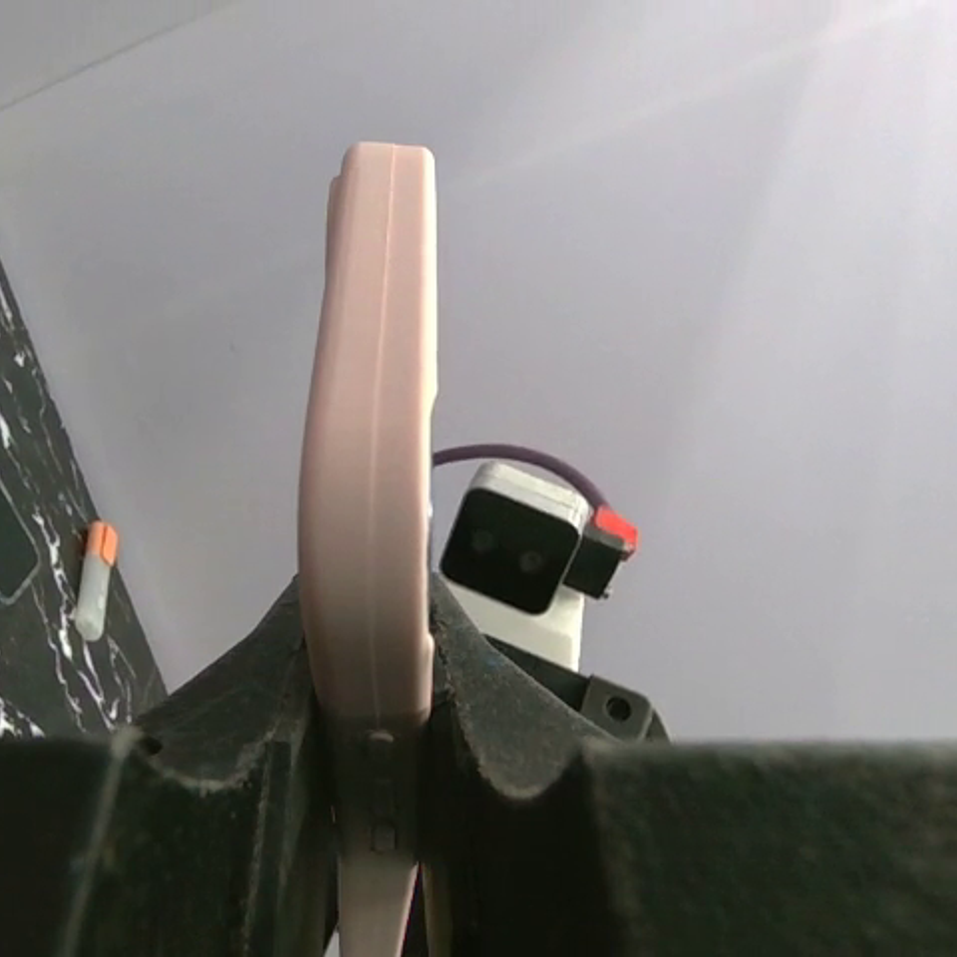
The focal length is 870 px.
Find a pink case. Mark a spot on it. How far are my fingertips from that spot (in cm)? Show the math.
Where the fingertips would meet: pixel (373, 589), depth ≈ 14.9 cm
Pink case: pixel (363, 399), depth ≈ 8.8 cm
Forward = object depth - fingertip depth = 8.8 - 14.9 = -6.1 cm
Right of the fingertips ≈ 0.0 cm
Down from the fingertips ≈ -2.7 cm
Distance = √(forward² + right² + down²) = √((-6.1)² + 0.0² + (-2.7)²) = 6.7 cm
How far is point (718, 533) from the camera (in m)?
0.733
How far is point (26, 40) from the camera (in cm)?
72.9
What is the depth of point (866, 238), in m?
0.736
